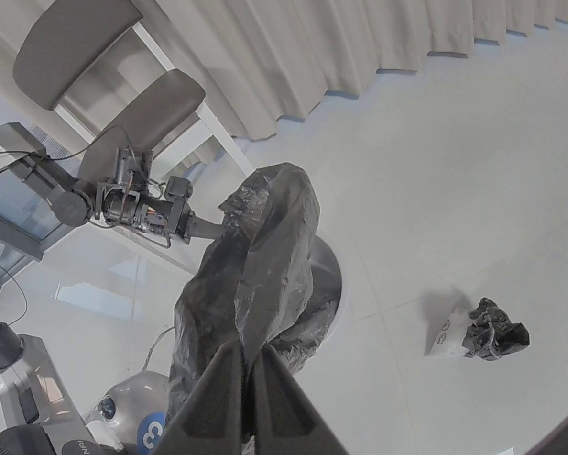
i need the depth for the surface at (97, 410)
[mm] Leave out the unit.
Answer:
322
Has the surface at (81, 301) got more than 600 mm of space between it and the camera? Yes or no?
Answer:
yes
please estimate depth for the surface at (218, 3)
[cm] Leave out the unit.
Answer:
52.7
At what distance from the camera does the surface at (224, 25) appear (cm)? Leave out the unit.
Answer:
57.5
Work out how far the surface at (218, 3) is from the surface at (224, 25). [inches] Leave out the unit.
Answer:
2.7
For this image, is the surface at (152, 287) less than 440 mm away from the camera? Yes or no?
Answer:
no
